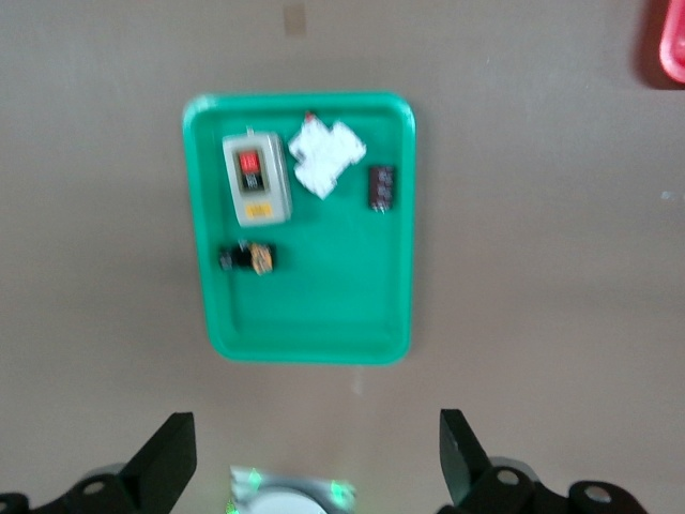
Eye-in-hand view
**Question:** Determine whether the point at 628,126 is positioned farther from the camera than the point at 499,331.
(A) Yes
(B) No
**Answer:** (B)

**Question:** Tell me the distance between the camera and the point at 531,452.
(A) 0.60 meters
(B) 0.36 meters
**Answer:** (A)

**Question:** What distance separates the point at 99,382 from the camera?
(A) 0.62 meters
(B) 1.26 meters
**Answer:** (A)

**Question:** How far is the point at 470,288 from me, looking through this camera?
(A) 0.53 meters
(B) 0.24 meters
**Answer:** (A)

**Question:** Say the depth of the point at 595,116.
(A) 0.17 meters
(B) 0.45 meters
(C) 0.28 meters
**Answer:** (B)

